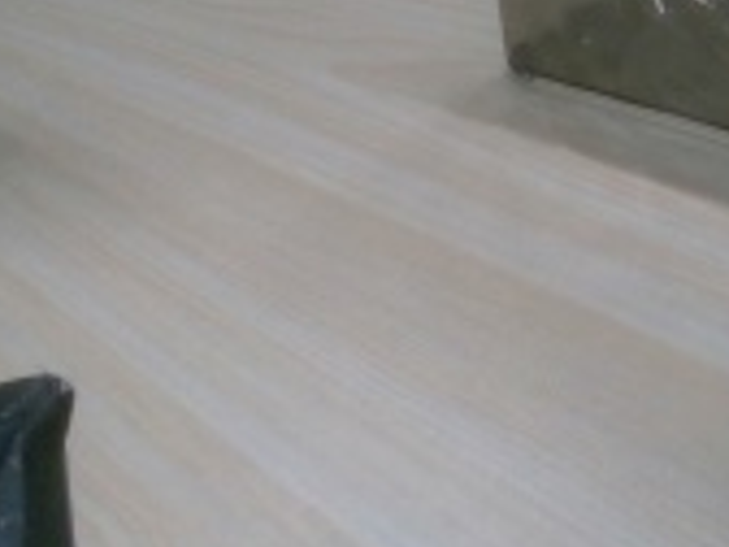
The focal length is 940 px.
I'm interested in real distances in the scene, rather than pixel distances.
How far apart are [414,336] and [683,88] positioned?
10.4 cm

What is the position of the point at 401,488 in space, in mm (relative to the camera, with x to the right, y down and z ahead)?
(8, 46, 199)

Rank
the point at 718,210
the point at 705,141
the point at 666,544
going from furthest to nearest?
1. the point at 705,141
2. the point at 718,210
3. the point at 666,544

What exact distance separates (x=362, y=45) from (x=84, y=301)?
0.146m

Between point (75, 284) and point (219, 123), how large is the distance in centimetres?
8.5

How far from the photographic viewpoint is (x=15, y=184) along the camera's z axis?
0.338 metres

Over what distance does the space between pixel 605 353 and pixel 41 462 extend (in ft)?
0.503

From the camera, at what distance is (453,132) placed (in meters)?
0.297

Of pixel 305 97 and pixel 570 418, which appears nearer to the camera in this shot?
pixel 570 418

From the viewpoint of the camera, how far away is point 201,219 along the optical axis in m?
0.294

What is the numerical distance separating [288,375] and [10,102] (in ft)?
0.728

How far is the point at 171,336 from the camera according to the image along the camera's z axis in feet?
0.838

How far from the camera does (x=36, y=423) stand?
0.286 ft

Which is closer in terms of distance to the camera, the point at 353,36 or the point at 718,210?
the point at 718,210

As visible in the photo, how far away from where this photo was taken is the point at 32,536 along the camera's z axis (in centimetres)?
8.5

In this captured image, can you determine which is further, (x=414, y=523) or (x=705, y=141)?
(x=705, y=141)

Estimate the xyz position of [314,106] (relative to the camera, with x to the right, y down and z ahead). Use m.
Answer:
(-0.017, -0.056, 0.329)

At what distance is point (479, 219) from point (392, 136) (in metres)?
0.055

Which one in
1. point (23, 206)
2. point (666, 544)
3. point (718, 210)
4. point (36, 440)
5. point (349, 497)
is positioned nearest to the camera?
point (36, 440)

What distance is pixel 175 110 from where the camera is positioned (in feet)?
1.151

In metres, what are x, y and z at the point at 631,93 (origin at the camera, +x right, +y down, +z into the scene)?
(0.077, -0.051, 0.280)

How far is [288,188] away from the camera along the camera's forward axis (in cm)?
29.5

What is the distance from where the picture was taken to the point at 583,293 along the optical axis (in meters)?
0.231
